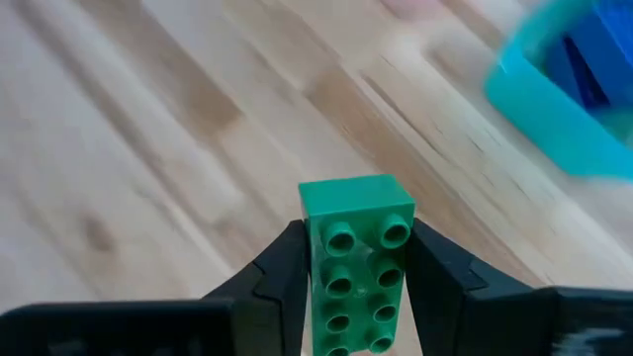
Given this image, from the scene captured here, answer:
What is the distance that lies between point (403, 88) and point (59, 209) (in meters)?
0.29

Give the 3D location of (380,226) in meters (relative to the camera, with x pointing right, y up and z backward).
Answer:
(0.016, -0.013, -0.089)

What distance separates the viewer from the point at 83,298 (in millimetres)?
245

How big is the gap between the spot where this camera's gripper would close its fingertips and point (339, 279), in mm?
19

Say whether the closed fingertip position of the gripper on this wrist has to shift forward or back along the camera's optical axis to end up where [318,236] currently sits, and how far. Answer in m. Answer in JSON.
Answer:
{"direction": "back", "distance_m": 0.020}

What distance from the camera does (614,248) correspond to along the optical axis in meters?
0.23

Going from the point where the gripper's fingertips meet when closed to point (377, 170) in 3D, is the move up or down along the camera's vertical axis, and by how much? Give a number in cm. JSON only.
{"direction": "up", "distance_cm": 2.5}

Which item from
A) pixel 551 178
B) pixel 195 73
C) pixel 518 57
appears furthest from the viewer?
pixel 195 73

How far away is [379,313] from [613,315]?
76 millimetres

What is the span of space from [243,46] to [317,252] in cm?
22.2

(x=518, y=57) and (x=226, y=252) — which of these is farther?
(x=226, y=252)

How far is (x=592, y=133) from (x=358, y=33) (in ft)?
0.57

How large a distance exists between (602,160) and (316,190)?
20.4 centimetres

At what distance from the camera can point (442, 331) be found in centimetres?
7.0

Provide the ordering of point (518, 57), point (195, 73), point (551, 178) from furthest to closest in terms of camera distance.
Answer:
point (195, 73) > point (551, 178) > point (518, 57)

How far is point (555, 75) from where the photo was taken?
9.19 inches

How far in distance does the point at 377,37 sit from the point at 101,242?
0.893 ft

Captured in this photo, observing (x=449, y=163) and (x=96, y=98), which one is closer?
(x=449, y=163)

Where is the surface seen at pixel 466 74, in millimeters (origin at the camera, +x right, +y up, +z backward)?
(112, 81, -248)

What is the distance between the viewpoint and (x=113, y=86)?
263 mm

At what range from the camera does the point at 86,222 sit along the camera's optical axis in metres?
0.25

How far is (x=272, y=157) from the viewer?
0.25 meters

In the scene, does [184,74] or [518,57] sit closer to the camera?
[518,57]

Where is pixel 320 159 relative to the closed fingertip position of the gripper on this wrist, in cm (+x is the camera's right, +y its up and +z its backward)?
(-1.2, 3.3, -13.8)

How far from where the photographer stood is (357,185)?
0.10 m

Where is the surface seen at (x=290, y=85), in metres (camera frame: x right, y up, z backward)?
(-0.026, 0.074, -0.255)

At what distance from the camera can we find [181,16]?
266 mm
